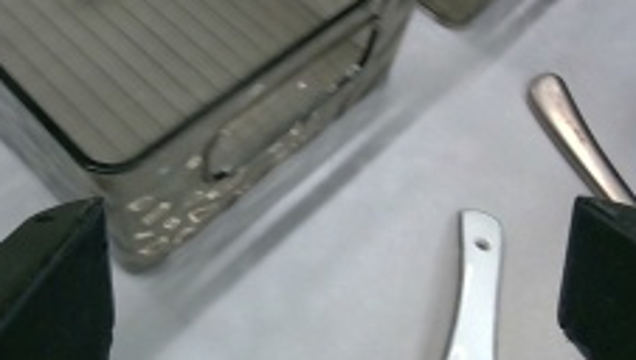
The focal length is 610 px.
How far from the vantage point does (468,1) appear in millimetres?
294

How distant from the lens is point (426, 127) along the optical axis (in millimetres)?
274

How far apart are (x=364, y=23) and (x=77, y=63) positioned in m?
0.13

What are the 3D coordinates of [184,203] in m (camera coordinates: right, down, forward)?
(-0.045, 0.008, 0.201)

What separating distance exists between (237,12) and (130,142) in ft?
0.28

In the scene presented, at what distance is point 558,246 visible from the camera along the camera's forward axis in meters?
0.25

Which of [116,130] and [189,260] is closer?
[189,260]

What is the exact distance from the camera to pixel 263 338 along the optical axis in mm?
216

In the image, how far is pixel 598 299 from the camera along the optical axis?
90 millimetres

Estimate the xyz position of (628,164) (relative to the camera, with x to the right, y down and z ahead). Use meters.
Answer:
(0.138, -0.007, 0.279)

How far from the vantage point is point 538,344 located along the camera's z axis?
0.751ft

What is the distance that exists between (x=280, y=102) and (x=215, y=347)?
88mm

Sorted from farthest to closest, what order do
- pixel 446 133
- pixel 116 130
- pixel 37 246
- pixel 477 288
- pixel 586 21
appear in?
pixel 586 21 → pixel 446 133 → pixel 116 130 → pixel 477 288 → pixel 37 246

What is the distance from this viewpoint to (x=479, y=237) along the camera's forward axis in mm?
240

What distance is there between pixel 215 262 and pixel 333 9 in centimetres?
13.4

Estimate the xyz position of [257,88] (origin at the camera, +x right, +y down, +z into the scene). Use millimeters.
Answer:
(-18, -27, 182)

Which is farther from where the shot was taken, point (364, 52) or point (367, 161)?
point (367, 161)

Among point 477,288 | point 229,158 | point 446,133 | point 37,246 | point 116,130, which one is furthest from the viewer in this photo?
point 446,133

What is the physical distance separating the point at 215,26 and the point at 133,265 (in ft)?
0.41

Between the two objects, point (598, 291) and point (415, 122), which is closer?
point (598, 291)

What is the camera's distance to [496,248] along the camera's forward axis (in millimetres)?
237

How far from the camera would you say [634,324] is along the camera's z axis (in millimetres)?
83
